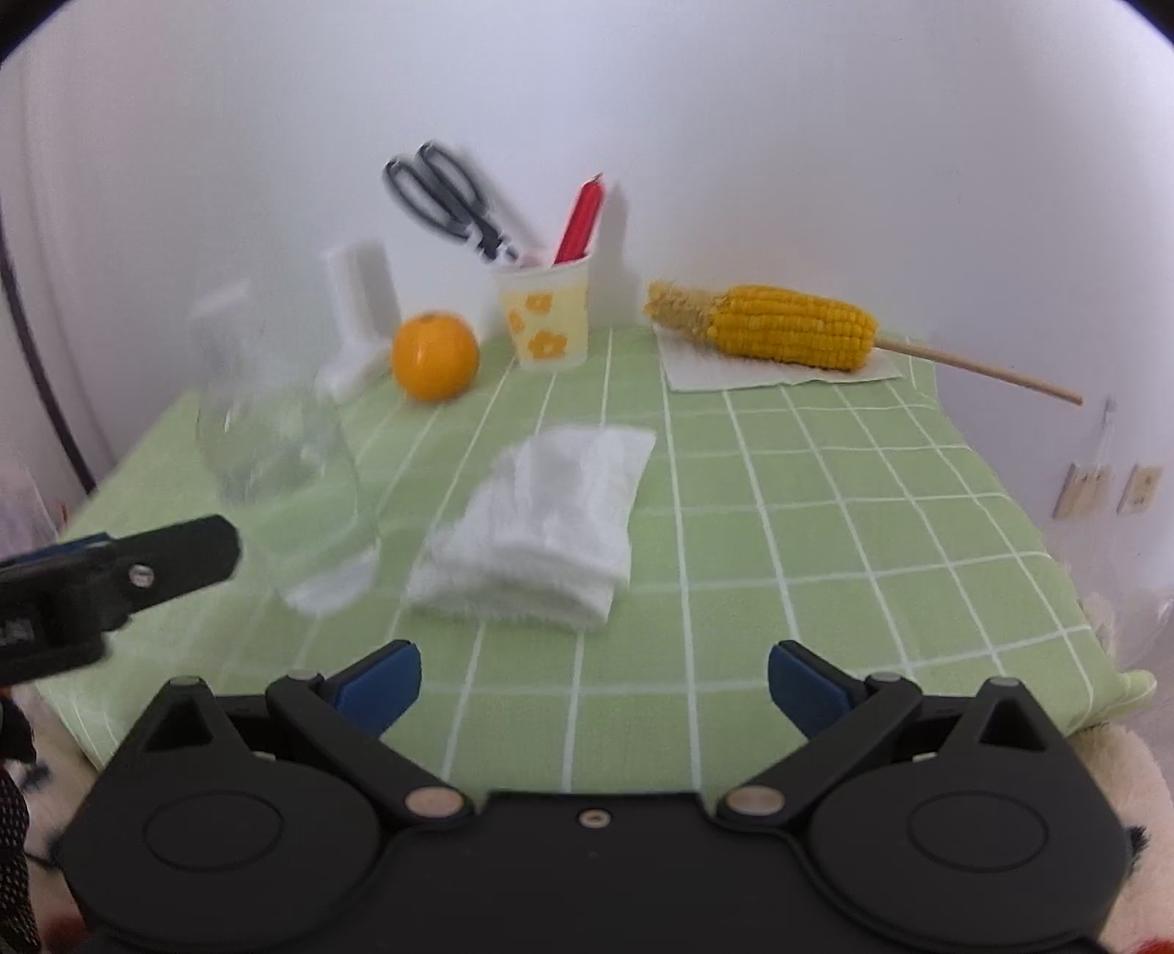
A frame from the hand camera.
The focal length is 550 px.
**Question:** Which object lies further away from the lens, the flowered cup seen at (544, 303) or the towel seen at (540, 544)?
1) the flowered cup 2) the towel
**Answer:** 1)

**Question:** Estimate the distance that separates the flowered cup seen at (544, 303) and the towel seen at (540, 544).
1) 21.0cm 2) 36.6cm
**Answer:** 1)

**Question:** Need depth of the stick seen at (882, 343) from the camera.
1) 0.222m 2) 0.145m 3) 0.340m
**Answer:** 3)

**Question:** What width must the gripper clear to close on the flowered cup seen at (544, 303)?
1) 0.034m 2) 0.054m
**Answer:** 2)

